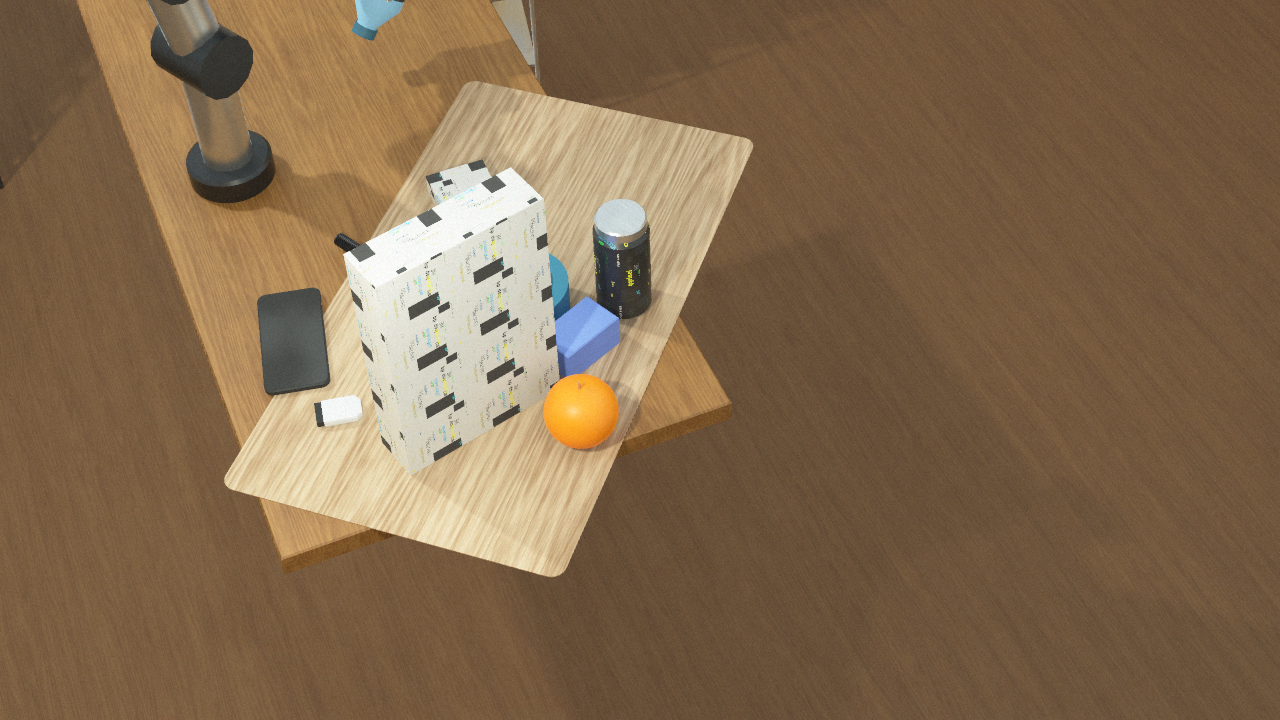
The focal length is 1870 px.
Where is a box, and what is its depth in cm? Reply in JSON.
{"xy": [457, 318], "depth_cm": 184.4}
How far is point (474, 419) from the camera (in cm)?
196.5
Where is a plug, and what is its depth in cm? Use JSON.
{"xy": [338, 411], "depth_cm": 200.2}
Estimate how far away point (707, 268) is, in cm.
335.1
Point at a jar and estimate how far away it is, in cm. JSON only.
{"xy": [622, 258], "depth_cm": 201.4}
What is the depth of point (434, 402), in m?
1.904
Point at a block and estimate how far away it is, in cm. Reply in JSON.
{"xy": [584, 336], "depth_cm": 202.3}
